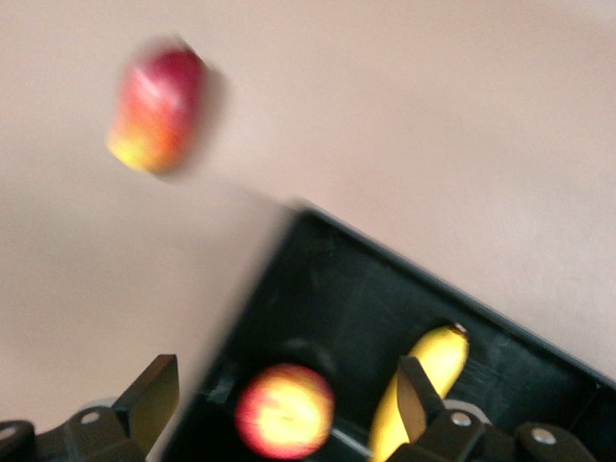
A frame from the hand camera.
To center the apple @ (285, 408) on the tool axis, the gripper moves 0.011 m left and 0.092 m down.
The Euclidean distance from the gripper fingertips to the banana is 0.196 m.
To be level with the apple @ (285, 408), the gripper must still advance 0.132 m.
